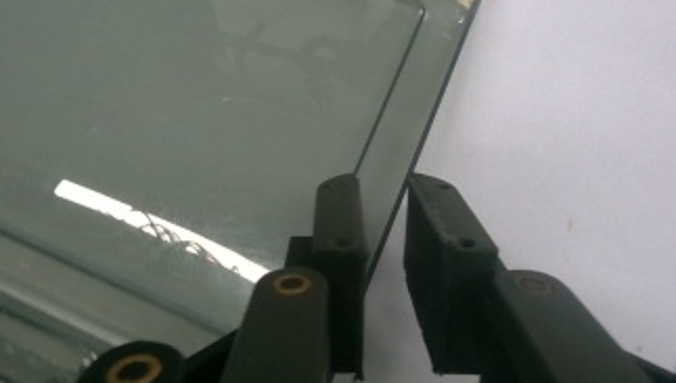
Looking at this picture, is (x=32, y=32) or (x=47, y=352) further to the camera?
(x=32, y=32)

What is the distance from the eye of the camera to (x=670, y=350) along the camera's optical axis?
11.7cm

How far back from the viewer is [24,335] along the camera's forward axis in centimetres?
12.3

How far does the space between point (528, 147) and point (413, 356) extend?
2.62 inches

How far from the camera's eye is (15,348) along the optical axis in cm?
12.2

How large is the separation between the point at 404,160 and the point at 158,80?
77 mm

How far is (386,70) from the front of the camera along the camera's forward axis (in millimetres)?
137

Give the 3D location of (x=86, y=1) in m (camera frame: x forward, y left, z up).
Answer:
(0.148, 0.082, 0.062)

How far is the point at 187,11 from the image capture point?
0.145 meters

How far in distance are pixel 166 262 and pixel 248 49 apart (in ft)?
0.217

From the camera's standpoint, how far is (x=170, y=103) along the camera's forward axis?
0.134 metres

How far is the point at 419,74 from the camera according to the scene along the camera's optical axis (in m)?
0.135

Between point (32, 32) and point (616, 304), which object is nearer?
point (616, 304)

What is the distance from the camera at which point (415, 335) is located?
12.4 centimetres

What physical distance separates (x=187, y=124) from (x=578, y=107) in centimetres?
11.2

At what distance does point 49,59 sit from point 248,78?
0.065 meters

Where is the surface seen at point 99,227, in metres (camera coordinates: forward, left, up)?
(0.128, 0.067, -0.010)

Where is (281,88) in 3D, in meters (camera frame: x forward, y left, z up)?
(0.131, 0.016, 0.030)

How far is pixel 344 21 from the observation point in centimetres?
14.1

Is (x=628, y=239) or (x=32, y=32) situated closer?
(x=628, y=239)
